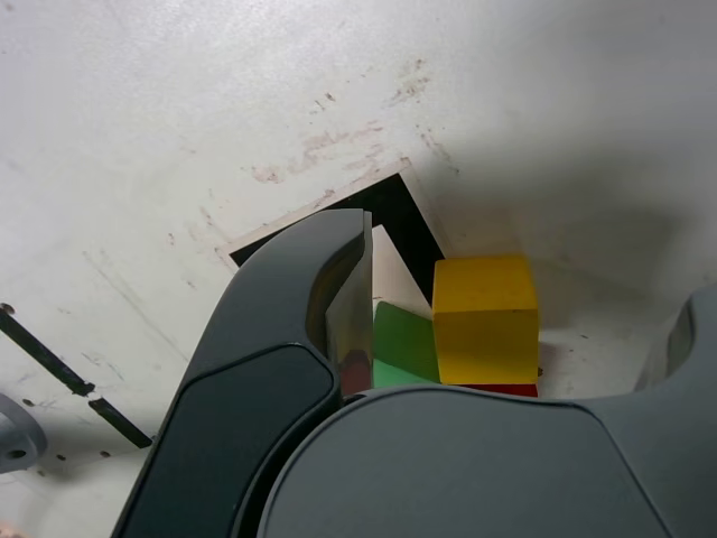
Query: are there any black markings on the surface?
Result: yes, there are black lines on it.
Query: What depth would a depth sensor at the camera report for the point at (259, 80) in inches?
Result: 6.8 inches
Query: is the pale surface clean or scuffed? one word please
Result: scuffed
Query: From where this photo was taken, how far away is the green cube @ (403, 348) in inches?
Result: 8.0 inches
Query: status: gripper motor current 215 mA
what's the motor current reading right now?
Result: 215 mA
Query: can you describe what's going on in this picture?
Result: a grey gripper is reaching over a pale, scuffed surface with a few colourful blocks between its jaws. black lines are marked on the surface, and part of a grey object with a hole in it shows at the left edge.
